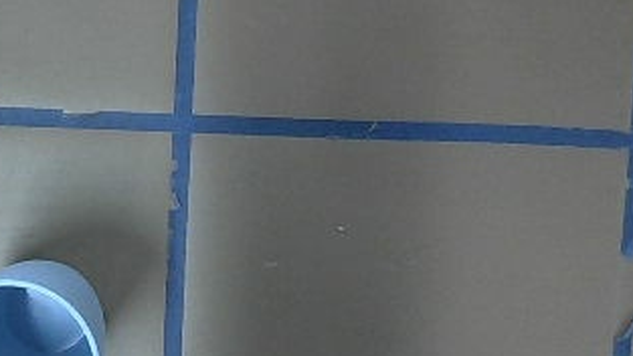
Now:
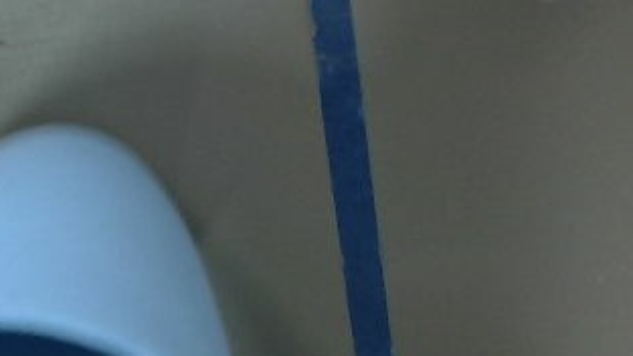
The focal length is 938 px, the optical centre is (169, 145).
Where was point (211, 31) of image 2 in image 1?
[124, 249]
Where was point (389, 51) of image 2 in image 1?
[198, 273]
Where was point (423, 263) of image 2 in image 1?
out of view
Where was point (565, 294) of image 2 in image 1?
out of view
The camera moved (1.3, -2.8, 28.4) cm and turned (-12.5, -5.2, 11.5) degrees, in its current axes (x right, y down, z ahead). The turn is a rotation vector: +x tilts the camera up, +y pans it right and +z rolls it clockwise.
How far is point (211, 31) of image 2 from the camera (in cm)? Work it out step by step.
Same point in image 1: (124, 249)
Lens distortion: small
With the camera's turn undone = (124, 249) rotated by (12.5, 5.2, -11.5) degrees = (210, 43)
Disparity in y = 43 − 31 = 12 px
Pixels from centre = 43 − 145 = -102 px
Depth = (focal length × move down − pixels from centre × move ahead) / disparity = (938 × (-2.8) − (-102) × 28.4) / 12 = (-2626.4 − (-2896.8)) / 12 = 270.4 / 12 = 22.5 cm
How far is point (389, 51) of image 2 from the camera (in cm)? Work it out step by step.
Same point in image 1: (198, 273)
Lens distortion: small
With the camera's turn undone = (198, 273) rotated by (12.5, 5.2, -11.5) degrees = (288, 52)
Disparity in x = 288 − 389 = -101 px
Pixels from centre = 288 − 169 = 119 px
Depth = (focal length × move right − pixels from centre × move ahead) / disparity = (938 × 1.3 − 119 × 28.4) / (-101) = (1219.4 − 3379.6) / (-101) = -2160.2 / (-101) = 21.4 cm
